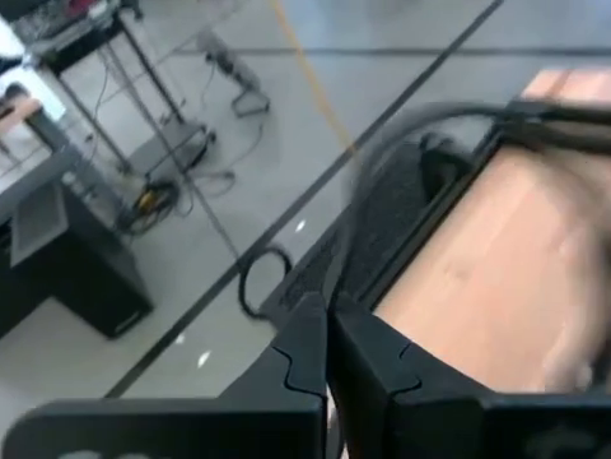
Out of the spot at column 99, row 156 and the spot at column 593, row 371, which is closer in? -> The spot at column 593, row 371.
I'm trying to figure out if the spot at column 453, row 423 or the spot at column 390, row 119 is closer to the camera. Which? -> The spot at column 453, row 423.
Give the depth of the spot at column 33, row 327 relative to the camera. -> Approximately 2.02 m.
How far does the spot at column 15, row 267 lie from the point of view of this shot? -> Approximately 1.39 m.
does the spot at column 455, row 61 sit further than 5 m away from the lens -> No.
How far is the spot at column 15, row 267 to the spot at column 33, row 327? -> Approximately 0.82 m.
